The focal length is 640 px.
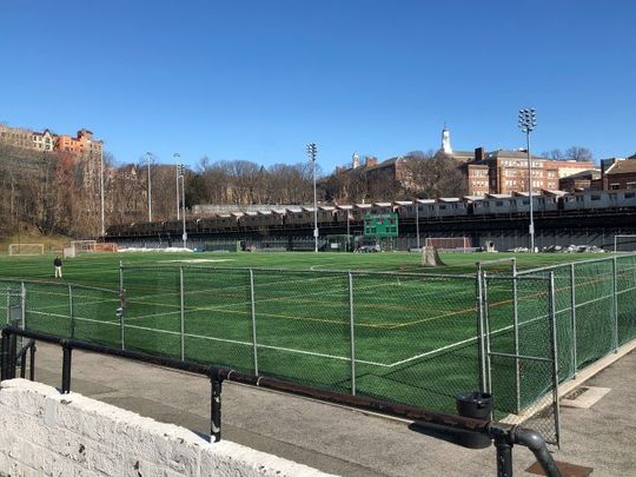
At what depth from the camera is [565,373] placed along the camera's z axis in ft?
33.0

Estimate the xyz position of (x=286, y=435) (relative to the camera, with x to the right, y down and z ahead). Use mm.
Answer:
(-377, 2385, 7747)

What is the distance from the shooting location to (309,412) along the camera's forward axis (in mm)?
8778

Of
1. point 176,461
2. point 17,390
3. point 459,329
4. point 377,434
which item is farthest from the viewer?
point 459,329

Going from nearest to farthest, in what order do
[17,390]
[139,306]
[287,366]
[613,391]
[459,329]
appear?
[17,390]
[613,391]
[287,366]
[459,329]
[139,306]

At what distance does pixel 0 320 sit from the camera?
18.9m

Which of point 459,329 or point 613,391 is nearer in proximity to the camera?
point 613,391

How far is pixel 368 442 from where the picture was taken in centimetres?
742

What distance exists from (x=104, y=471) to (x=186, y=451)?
1126 millimetres

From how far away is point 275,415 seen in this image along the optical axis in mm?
8654

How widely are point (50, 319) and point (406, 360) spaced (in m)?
11.3

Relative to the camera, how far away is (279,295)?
24707mm

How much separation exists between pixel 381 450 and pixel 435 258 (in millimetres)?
33266

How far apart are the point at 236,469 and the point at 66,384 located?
92.0 inches

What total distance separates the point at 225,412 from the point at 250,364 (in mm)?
3360

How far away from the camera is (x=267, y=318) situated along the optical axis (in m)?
18.2

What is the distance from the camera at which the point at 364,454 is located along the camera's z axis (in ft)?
23.0

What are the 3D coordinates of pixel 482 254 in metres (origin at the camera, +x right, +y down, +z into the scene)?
(16.64, 1.67, 64.30)

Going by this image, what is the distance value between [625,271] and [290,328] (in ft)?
27.0

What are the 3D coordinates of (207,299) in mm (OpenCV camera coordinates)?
(-3994, 2225, 23258)

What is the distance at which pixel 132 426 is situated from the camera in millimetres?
5011

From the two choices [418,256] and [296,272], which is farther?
[418,256]

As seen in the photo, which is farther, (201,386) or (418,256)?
(418,256)
